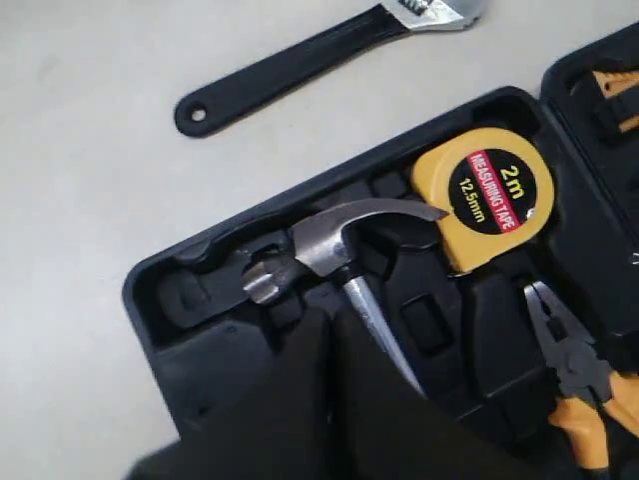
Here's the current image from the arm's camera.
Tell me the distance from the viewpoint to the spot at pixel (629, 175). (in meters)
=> 0.24 meters
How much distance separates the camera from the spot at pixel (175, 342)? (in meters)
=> 0.23 meters
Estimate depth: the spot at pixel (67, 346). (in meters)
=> 0.25 meters
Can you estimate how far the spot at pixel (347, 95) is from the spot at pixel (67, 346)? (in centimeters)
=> 20 centimeters
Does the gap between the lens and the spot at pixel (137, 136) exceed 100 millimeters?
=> yes
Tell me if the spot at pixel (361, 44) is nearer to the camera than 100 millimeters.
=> no
